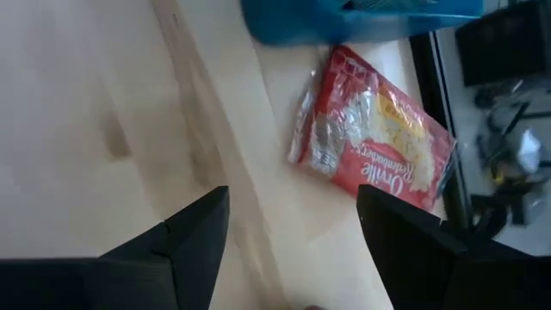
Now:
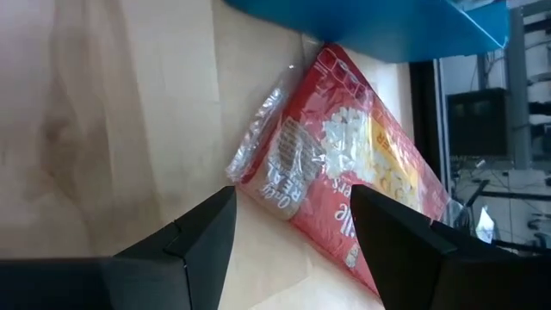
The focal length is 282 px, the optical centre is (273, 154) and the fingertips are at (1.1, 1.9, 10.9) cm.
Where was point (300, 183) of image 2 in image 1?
[334, 155]
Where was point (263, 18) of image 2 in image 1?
[288, 46]
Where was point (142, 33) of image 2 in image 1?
[220, 78]
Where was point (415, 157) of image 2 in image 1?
[419, 114]
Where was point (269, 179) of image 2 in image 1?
[314, 157]
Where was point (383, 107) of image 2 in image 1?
[387, 82]
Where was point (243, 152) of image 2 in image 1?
[295, 143]
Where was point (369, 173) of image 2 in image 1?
[384, 136]
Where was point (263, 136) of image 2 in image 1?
[304, 129]
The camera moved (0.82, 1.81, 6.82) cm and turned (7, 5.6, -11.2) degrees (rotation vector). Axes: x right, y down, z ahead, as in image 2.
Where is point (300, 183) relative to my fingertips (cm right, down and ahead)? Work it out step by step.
Match in image 1: (334, 155)
Lens distortion: small, but the parallax is too slight for a reliable depth
Estimated depth ≈ 13.8 cm
Right of the camera = (x - centre x) × depth / focal length = (300 - 273) × 13.8 / 282 = 1.3 cm
Down from the camera = (y - centre y) × depth / focal length = (183 - 154) × 13.8 / 282 = 1.4 cm
Offset = (right, down, depth) - fingertips = (1.3, 1.4, 13.8) - (1.1, 1.9, 10.9) = (0.2, -0.5, 2.9) cm
Between the fingers? no
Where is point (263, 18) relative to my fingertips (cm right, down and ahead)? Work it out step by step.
Match in image 1: (288, 46)
Lens distortion: small
Without the rotation = (288, 46) rotated by (-7, -5.6, 11.2) degrees = (277, 86)
Parallax in y = 86 - 18 = 68 px
Pixels from centre = 86 - 154 = -68 px
Depth = (focal length × move down - pixels from centre × move ahead) / parallax = (282 × 1.81 - (-68) × 6.82) / 68 = (510.42 - (-463.76)) / 68 = 974.18 / 68 = 14.3 cm
Right of the camera = (x - centre x) × depth / focal length = (263 - 273) × 14.3 / 282 = -0.5 cm
Down from the camera = (y - centre y) × depth / focal length = (18 - 154) × 14.3 / 282 = -6.9 cm
Offset = (right, down, depth) - fingertips = (-0.5, -6.9, 14.3) - (1.1, 1.9, 10.9) = (-1.6, -8.8, 3.4) cm
Between the fingers? no
